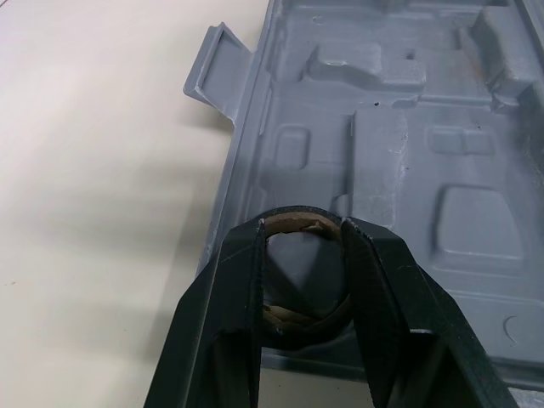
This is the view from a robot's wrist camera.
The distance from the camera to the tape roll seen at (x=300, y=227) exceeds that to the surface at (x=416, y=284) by 0.04 meters.
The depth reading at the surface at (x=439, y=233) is 0.11 meters.
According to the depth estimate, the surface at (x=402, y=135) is 0.12 meters from the camera.
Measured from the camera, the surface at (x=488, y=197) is 0.11 meters away.
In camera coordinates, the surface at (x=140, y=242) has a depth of 0.12 meters.
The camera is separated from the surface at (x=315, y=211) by 0.11 meters.
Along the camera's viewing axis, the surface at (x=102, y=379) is 0.10 meters out.
